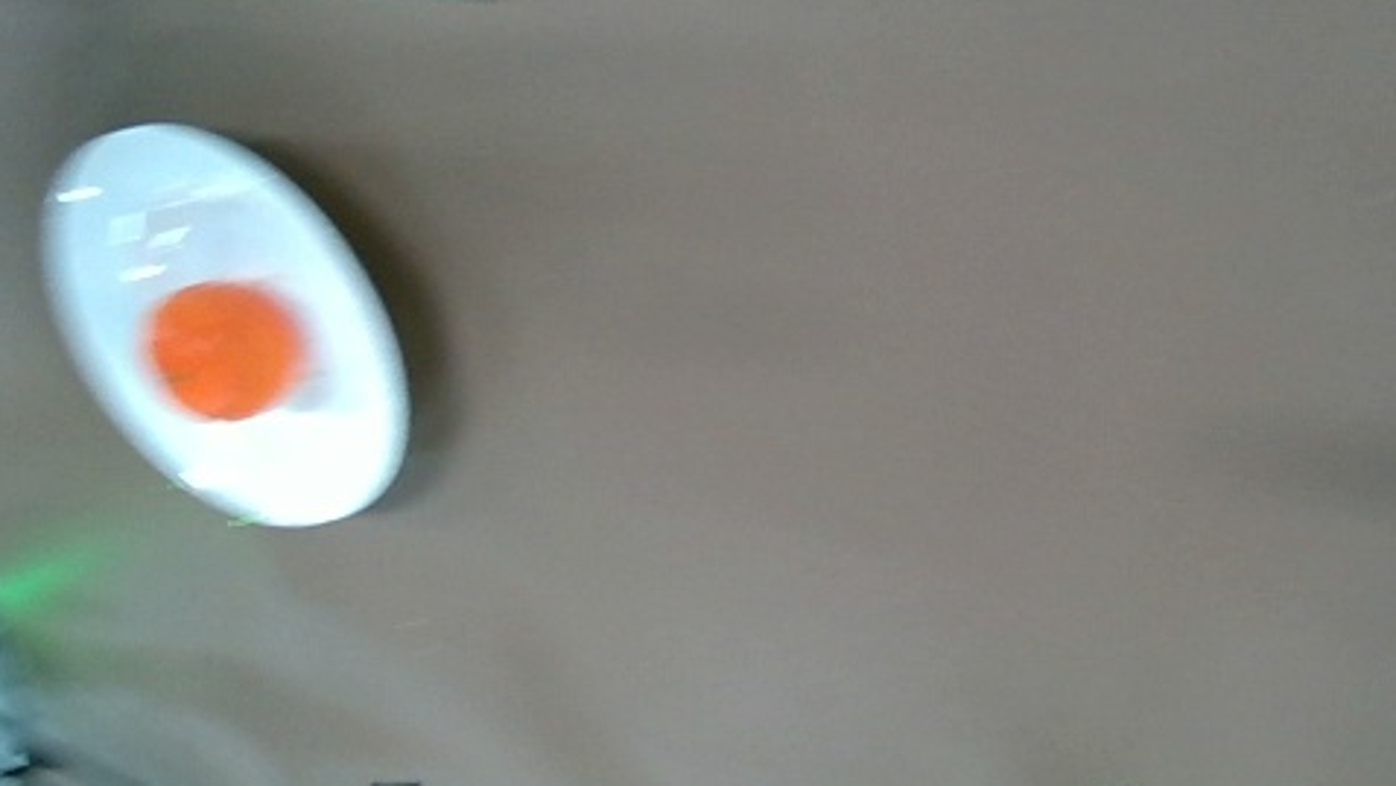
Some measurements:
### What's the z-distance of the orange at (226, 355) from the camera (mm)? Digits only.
573

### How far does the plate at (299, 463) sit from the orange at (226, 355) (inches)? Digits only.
3.3

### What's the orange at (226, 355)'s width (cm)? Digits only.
8.6

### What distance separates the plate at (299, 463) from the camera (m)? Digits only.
0.631

